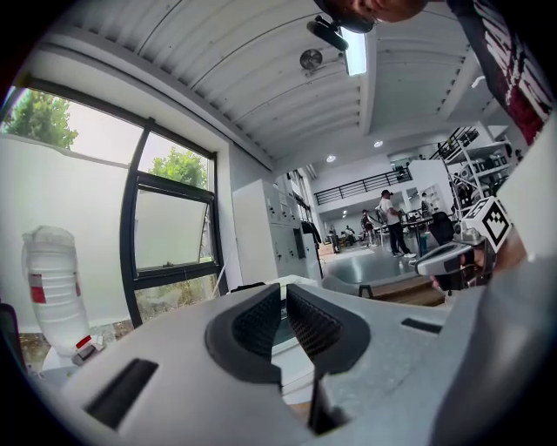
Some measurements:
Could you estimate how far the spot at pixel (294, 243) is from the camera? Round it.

5 ft.

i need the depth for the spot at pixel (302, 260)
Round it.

6 ft.

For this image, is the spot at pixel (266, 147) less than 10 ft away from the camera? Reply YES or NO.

YES.

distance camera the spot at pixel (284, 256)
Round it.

4 ft.

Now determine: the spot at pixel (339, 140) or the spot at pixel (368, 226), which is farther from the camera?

The spot at pixel (368, 226).

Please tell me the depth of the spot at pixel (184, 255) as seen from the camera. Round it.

4 ft.

